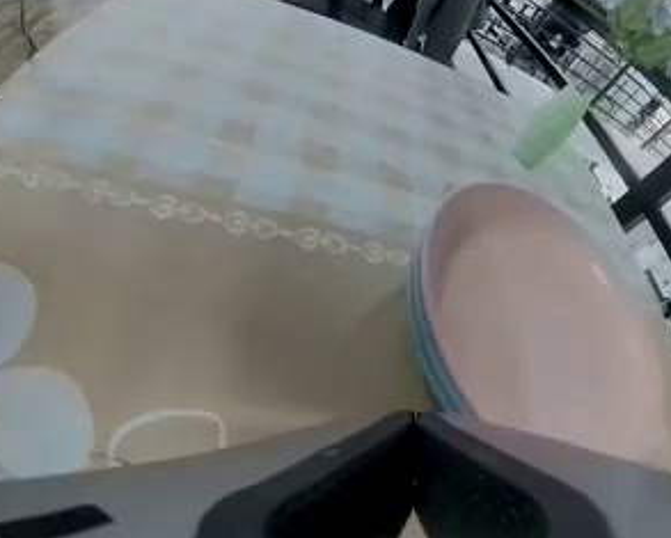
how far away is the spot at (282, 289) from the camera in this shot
22.7 cm
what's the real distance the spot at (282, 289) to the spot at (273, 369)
5.2 cm
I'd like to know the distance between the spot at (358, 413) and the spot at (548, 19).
407.8 cm
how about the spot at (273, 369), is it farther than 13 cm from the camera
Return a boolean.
true
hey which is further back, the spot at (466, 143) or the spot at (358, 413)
the spot at (466, 143)
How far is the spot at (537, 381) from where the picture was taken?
22.9 cm
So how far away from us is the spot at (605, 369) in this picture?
23.7 cm
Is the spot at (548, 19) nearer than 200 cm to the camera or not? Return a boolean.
false
